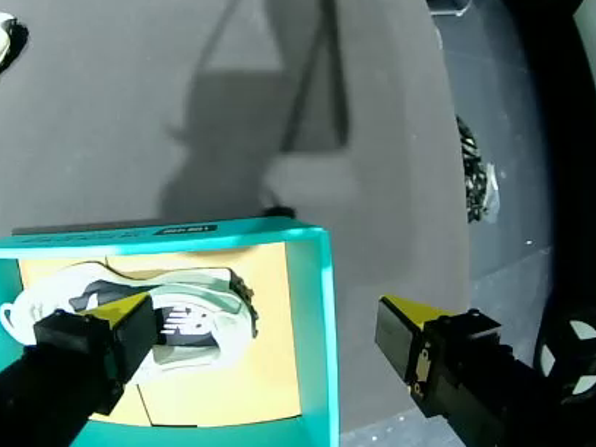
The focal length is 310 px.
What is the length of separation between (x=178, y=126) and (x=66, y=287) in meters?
0.23

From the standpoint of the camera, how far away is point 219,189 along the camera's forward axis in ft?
1.11

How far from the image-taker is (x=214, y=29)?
1.051 ft

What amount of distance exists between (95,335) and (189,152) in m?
0.30

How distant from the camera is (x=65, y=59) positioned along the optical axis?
0.27m

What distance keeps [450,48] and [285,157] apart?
1.48 metres

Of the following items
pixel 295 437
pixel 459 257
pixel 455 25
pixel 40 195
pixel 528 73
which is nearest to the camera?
pixel 40 195

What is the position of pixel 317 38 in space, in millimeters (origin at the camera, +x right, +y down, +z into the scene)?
(29, -239, 352)

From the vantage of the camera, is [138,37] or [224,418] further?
[224,418]

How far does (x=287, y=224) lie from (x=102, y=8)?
382mm

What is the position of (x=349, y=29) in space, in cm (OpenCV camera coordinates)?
(7.6, -26.3, 36.1)

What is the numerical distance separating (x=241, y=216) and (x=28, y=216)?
284mm

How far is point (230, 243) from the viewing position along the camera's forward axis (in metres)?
0.21

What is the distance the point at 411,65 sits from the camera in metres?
0.39

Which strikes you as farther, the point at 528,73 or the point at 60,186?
the point at 528,73

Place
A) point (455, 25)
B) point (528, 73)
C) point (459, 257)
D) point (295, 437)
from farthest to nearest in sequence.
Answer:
point (528, 73) > point (455, 25) > point (459, 257) > point (295, 437)

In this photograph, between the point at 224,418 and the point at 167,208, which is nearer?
the point at 167,208

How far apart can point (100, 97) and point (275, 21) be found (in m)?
0.24

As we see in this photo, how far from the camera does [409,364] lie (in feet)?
0.28

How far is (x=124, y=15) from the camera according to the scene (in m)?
0.29

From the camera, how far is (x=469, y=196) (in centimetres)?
105.3

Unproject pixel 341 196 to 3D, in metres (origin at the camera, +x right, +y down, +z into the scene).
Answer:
(0.053, -0.032, 0.374)

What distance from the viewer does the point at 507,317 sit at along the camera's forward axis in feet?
5.02
